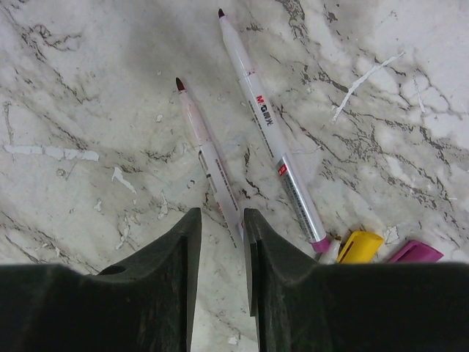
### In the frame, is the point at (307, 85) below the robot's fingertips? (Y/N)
N

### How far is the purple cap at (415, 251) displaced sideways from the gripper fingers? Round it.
right by 4in

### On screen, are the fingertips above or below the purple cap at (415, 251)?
above

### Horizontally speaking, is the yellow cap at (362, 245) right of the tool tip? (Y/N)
Y

